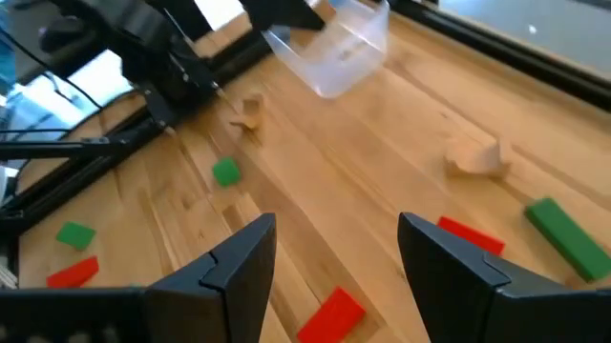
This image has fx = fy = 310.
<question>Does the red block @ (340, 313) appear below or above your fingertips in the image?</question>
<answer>below</answer>
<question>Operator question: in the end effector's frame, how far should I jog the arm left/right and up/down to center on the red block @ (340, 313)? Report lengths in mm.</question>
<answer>right 16, down 165</answer>
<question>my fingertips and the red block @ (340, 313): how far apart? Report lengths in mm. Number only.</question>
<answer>207</answer>
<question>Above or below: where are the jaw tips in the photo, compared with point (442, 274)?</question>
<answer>above</answer>
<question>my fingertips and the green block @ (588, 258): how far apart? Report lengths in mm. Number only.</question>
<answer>277</answer>
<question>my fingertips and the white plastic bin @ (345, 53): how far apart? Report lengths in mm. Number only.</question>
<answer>342</answer>
